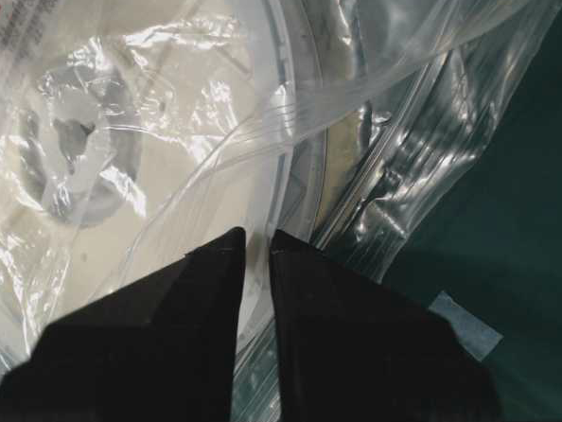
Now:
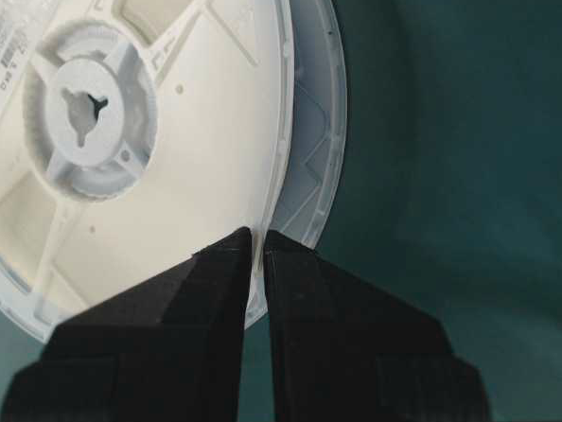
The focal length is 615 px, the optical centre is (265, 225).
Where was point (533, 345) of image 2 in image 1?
out of view
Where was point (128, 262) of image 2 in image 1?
out of view
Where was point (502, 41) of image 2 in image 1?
out of view
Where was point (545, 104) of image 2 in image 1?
out of view
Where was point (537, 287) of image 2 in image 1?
out of view
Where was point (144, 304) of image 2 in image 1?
on the gripper
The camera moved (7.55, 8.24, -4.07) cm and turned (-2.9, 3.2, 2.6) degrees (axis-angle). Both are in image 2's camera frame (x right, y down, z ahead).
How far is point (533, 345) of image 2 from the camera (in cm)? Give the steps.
Match in image 1: out of view, so can't triangulate
Estimated depth ≈ 15.2 cm
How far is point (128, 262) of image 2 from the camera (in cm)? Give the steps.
Match in image 1: out of view, so can't triangulate
Estimated depth ≈ 20.9 cm
